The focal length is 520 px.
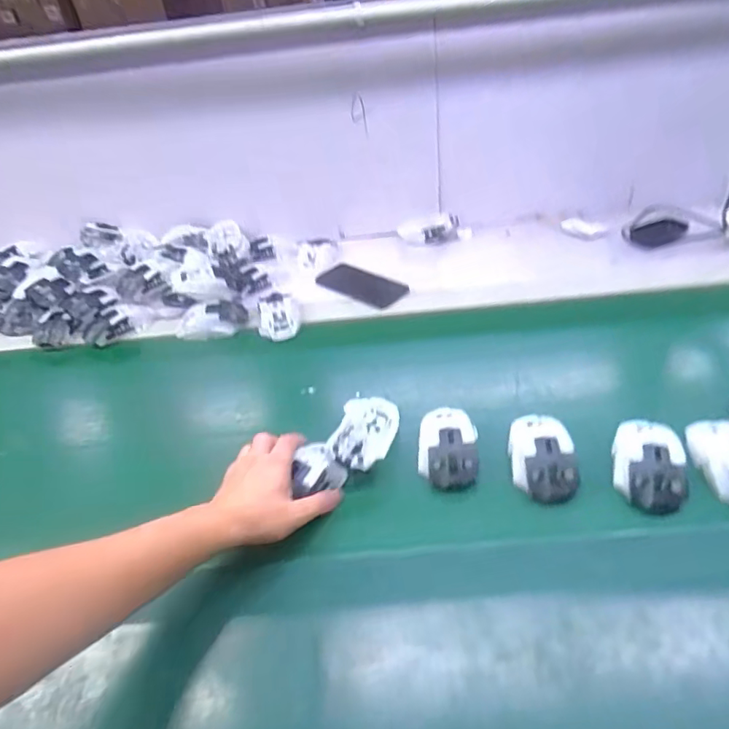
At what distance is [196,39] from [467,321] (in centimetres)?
65.4

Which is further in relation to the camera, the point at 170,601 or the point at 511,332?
the point at 511,332

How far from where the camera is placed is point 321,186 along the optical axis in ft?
3.585

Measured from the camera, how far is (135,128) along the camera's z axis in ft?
3.287

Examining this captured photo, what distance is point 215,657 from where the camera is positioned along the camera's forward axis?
18.57 inches

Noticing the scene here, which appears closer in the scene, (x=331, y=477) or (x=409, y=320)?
(x=331, y=477)

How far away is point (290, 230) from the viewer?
46.74 inches

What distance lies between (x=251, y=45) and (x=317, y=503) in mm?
764

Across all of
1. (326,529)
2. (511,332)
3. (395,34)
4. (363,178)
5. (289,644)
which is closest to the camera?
(289,644)

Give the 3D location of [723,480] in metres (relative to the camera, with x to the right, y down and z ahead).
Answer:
(0.367, 0.117, 0.530)

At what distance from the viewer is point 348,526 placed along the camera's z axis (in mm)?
556

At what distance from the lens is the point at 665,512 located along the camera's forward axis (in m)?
0.524

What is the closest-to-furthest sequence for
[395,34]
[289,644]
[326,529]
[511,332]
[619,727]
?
[619,727] → [289,644] → [326,529] → [511,332] → [395,34]

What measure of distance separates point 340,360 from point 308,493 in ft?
0.874

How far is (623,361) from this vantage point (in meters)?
0.685

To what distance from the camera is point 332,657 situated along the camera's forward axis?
0.476m

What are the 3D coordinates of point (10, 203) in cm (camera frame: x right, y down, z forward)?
(-76.8, -35.3, 112.8)

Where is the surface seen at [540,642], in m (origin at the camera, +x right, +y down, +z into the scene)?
(0.155, 0.243, 0.467)

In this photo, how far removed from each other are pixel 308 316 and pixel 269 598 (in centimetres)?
45.2

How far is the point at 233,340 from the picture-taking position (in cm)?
84.1

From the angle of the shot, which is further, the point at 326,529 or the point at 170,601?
the point at 326,529

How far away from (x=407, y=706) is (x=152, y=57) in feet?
3.300

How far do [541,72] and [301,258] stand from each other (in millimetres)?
547
